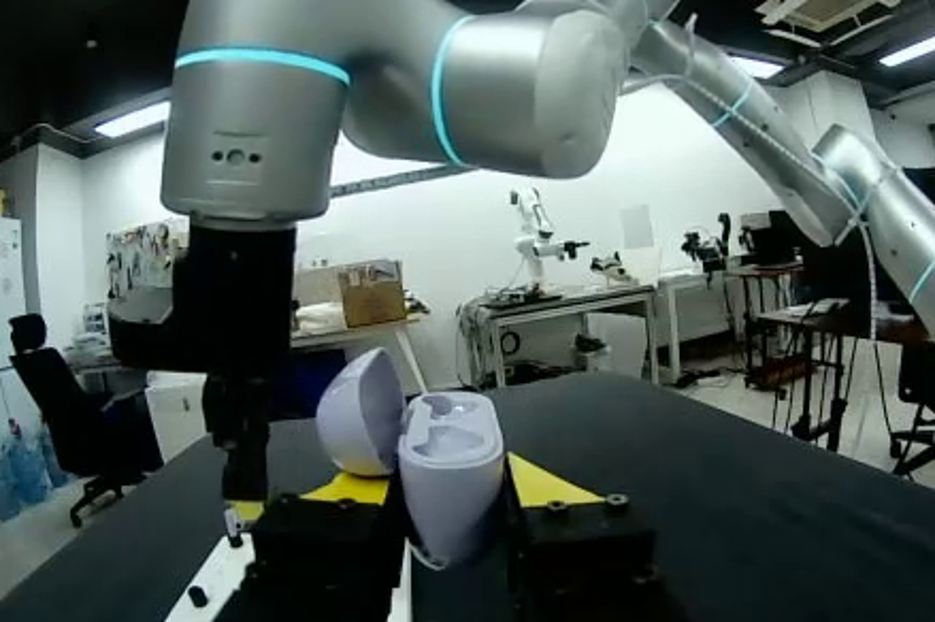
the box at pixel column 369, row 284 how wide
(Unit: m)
0.35 meters
